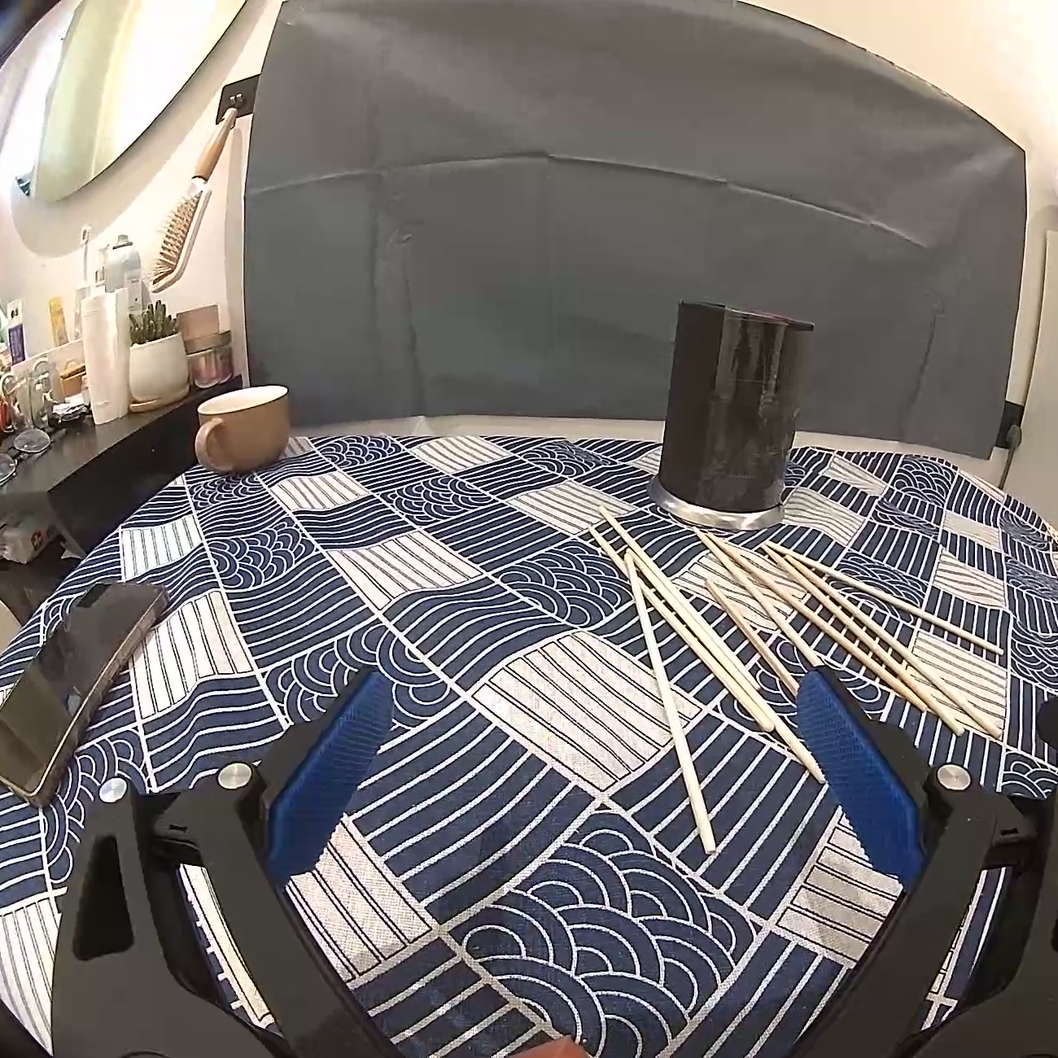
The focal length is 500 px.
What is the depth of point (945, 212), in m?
0.50
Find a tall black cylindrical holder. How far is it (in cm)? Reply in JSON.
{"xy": [728, 415], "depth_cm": 34.8}
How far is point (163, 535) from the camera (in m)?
0.29
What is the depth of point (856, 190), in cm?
48.3
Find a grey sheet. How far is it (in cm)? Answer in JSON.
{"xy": [635, 244], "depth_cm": 50.4}
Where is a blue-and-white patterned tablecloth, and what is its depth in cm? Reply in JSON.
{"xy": [448, 618], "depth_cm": 25.1}
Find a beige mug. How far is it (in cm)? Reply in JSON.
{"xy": [242, 427], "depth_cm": 37.2}
